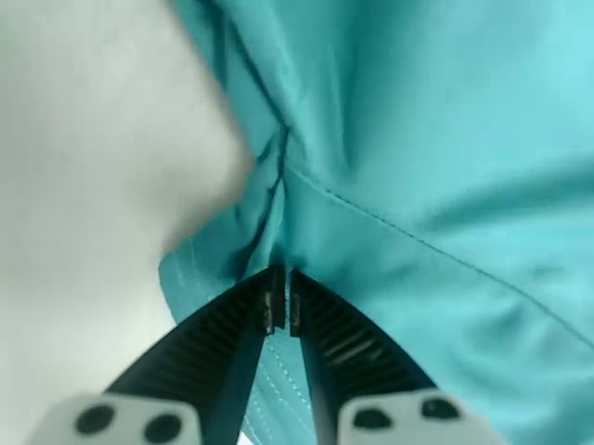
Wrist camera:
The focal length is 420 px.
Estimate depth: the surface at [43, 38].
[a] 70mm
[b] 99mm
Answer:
b
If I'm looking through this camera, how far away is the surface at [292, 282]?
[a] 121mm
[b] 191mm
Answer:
a
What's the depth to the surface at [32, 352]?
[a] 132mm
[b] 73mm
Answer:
a
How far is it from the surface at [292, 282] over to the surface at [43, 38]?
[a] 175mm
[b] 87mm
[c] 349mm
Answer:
b
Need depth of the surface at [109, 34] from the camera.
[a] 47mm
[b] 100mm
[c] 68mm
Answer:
b
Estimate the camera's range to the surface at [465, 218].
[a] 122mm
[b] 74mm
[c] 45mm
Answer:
a
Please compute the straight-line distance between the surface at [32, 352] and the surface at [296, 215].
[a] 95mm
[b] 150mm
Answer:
a
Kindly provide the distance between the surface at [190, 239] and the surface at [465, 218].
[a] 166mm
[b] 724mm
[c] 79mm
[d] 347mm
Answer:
c
